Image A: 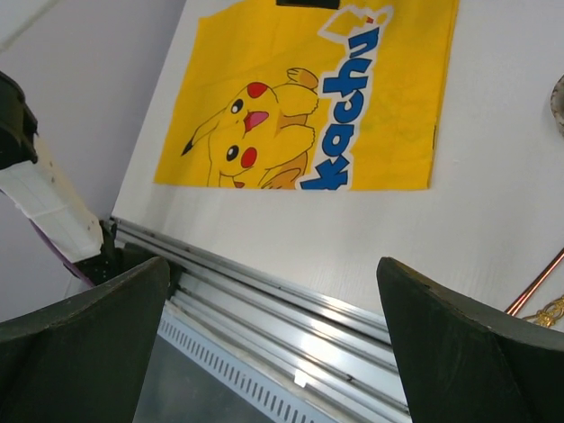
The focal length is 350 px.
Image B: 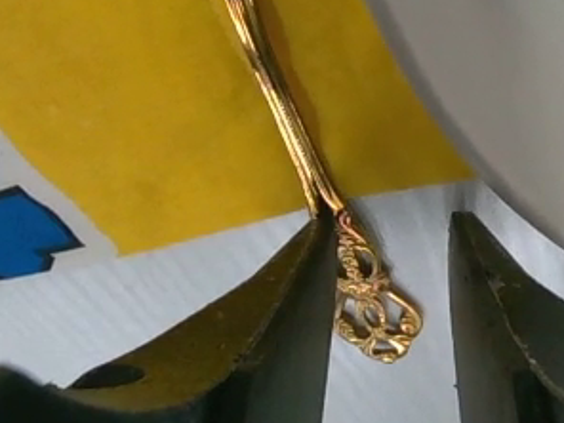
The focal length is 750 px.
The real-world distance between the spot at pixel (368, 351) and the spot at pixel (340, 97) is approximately 0.074 m.
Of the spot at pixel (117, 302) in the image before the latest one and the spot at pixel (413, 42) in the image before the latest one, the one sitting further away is the spot at pixel (413, 42) in the image before the latest one.
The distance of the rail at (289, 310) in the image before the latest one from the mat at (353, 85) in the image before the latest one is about 0.299 m.
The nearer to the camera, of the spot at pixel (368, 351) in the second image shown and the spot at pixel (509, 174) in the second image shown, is the spot at pixel (509, 174) in the second image shown.
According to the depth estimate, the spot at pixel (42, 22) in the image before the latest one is 0.724 m from the camera.
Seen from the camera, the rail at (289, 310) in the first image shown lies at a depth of 0.430 m.
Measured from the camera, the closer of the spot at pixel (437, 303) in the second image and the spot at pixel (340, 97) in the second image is the spot at pixel (340, 97) in the second image.
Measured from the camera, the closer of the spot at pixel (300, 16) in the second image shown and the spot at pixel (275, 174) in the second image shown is the spot at pixel (300, 16) in the second image shown.
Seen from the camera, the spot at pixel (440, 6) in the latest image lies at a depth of 0.093 m.
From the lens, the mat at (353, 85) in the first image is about 0.460 m away.
